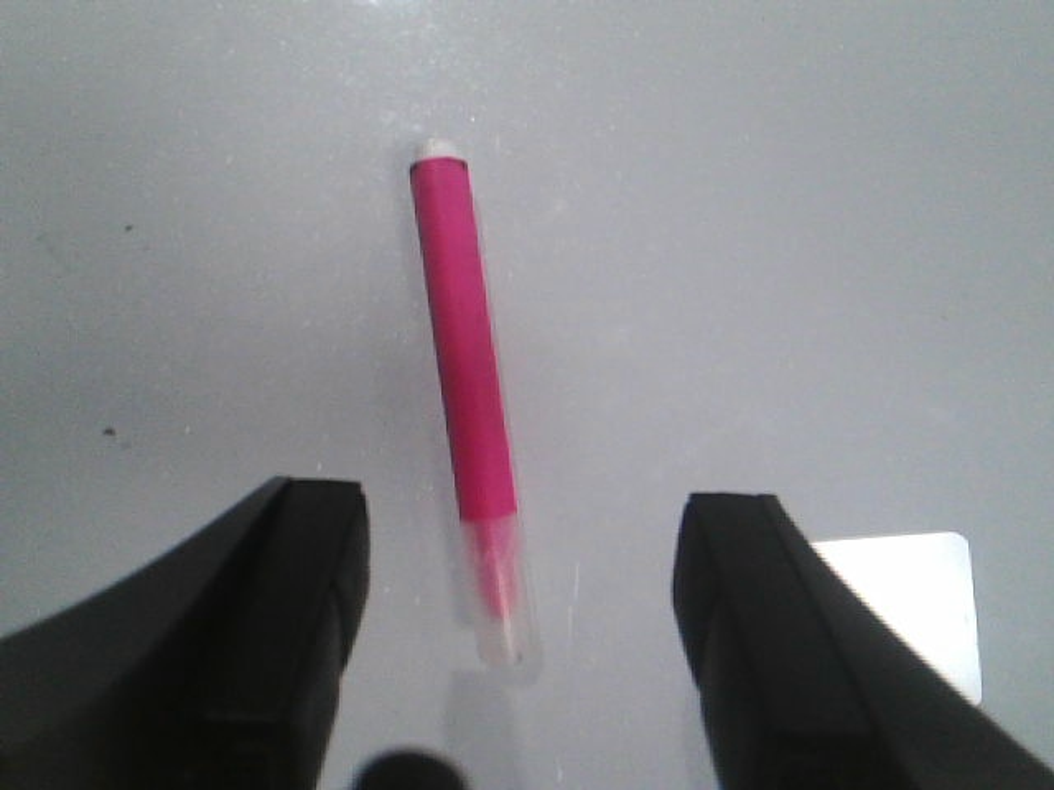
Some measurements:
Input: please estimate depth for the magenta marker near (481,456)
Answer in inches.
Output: Its depth is about 8.3 inches.
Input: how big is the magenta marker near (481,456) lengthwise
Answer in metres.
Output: I make the magenta marker near (481,456) about 0.144 metres.
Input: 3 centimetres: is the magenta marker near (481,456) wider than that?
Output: No
